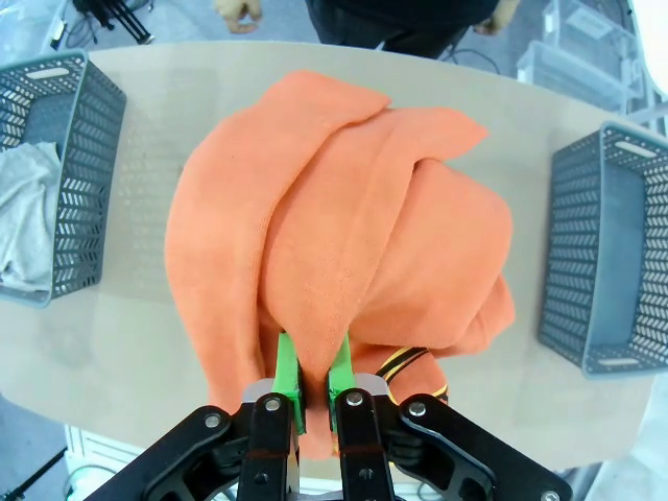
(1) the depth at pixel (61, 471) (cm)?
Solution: 139 centimetres.
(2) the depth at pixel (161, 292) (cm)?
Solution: 46 centimetres.
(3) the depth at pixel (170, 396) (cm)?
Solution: 47 centimetres.
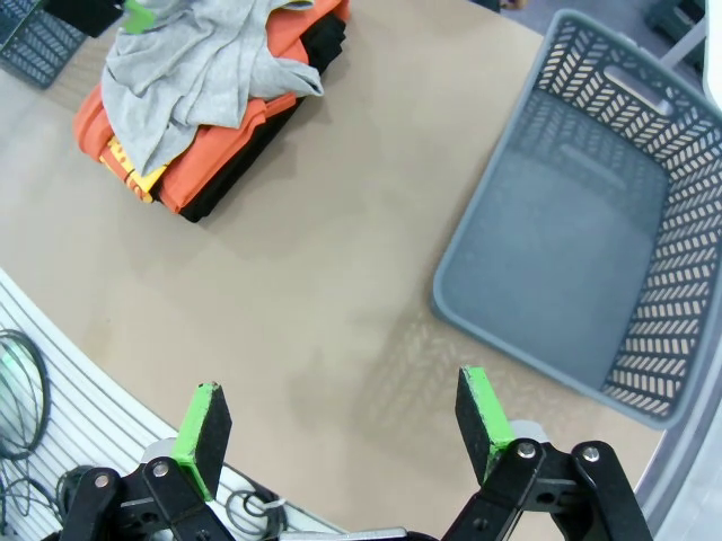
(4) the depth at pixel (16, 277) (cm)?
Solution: 40 centimetres.
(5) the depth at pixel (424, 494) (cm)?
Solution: 35 centimetres.
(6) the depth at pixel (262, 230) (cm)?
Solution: 39 centimetres.
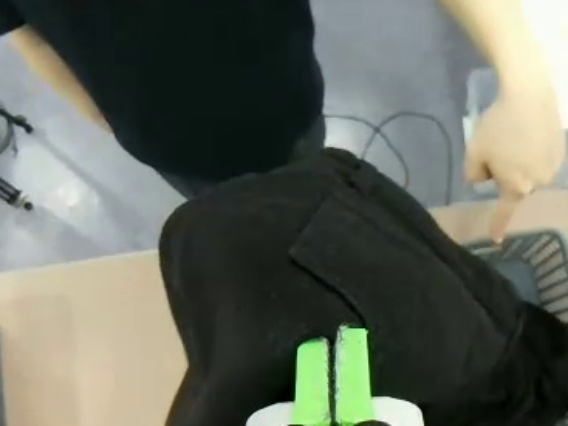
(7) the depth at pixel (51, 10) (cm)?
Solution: 52 centimetres.
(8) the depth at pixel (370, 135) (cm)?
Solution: 178 centimetres.
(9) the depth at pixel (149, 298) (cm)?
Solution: 79 centimetres.
